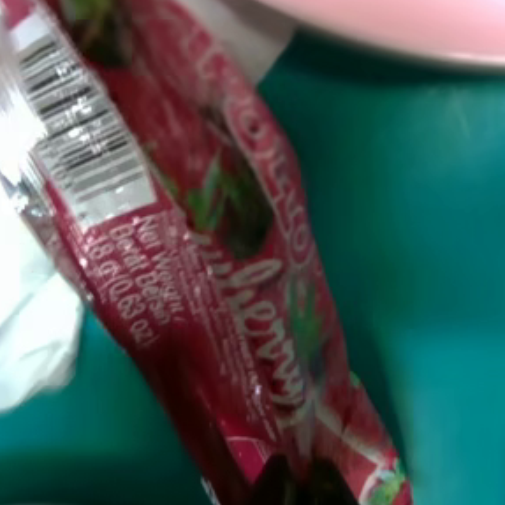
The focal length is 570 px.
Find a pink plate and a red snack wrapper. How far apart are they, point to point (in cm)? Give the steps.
Pink plate: at (490, 14), depth ≈ 8.5 cm
Red snack wrapper: at (182, 220), depth ≈ 8.4 cm
Offset in the image plane ≈ 5.5 cm
Depth offset = 8.5 − 8.4 = 0.1 cm
Total distance = √(offset in the image plane² + depth offset²) = √(5.5² + 0.1²) = 5.5 cm
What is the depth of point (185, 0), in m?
0.096
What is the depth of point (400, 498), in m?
0.119
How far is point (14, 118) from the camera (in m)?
0.081
